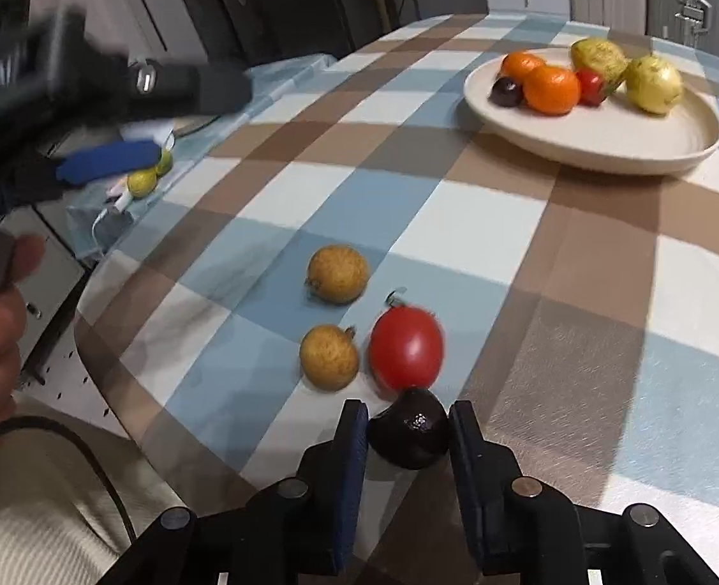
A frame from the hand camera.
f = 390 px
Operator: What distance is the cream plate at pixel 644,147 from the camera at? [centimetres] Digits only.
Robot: 20.0
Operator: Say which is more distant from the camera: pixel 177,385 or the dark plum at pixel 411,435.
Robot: pixel 177,385
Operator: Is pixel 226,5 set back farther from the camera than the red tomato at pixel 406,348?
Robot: Yes
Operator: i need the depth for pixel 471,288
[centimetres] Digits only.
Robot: 17.3
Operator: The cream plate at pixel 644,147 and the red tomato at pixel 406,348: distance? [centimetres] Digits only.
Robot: 22.1
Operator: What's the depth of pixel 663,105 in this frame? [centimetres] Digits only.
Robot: 20.3
